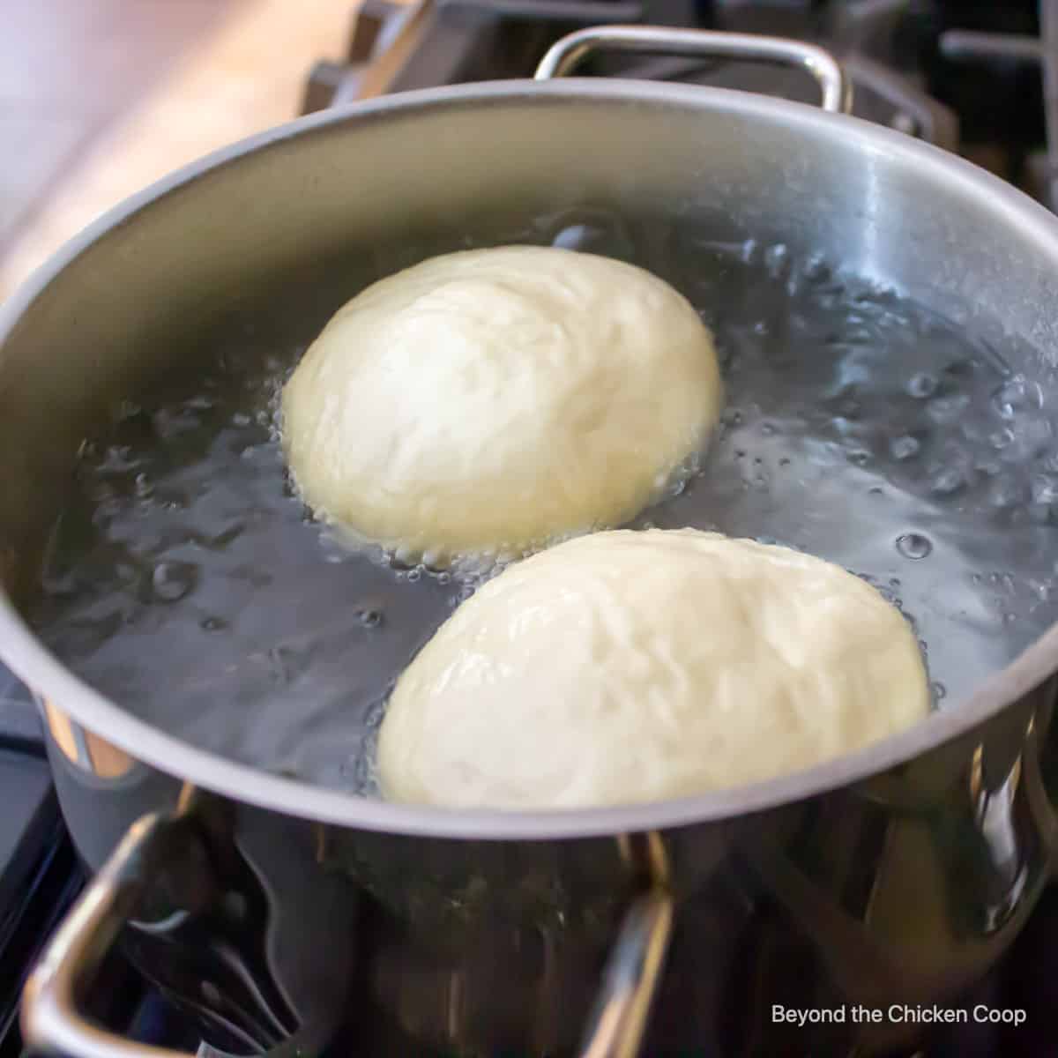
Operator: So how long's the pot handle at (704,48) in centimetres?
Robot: 8.9 cm
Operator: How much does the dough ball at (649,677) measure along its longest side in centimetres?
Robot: 13.2 cm
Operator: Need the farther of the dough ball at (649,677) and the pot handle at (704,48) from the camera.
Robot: The pot handle
